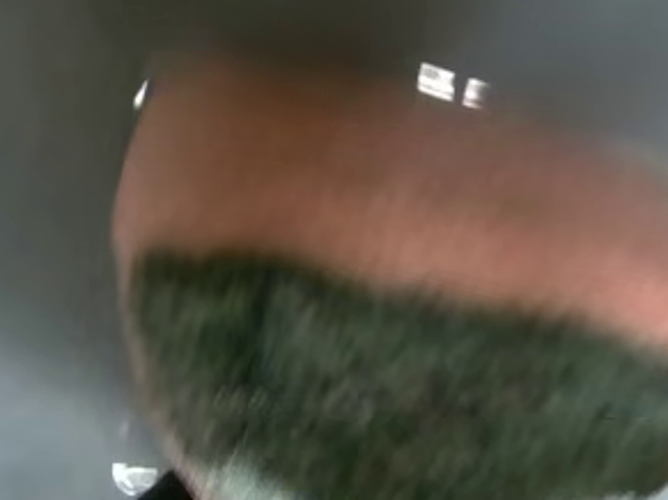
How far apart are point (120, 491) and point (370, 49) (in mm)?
70

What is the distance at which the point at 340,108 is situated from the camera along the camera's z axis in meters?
0.069

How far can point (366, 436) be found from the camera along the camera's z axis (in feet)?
0.251

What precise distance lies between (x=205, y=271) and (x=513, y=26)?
0.120ft

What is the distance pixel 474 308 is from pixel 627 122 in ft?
0.074

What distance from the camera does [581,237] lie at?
7.3cm

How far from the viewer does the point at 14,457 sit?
98mm

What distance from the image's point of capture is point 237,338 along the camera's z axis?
75 mm

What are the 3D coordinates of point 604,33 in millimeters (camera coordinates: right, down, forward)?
(23, -19, 63)

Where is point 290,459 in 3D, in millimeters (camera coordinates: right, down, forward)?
(-4, 22, 78)

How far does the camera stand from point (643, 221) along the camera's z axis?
73 millimetres

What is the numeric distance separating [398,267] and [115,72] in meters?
0.031

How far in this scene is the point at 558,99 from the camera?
67mm

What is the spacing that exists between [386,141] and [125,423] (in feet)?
0.165

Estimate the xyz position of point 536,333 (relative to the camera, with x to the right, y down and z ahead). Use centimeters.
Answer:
(2.0, 0.8, 7.3)

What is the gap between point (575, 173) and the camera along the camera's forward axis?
0.072m

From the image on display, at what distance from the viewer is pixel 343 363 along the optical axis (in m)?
0.074
